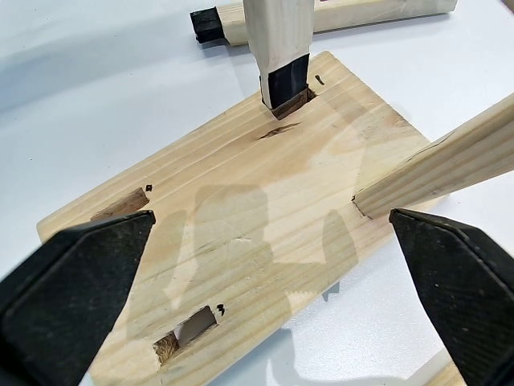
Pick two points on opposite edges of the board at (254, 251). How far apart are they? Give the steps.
Real size ≈ 13.8 cm
Endpoints: (186, 135), (292, 314)
Apparent size = √((292 - 186)² + (314 - 135)²) = 208 px
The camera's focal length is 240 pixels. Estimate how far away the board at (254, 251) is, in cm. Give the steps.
Distance from the camera = focal length × real size / apparent size = 240 × 13.8 / 208 = 15.9 cm
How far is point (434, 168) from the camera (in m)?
0.098
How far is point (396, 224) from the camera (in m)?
0.090
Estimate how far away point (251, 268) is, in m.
0.139
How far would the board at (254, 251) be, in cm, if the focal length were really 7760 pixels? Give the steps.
Distance from the camera = focal length × real size / apparent size = 7760 × 13.8 / 208 = 514.8 cm
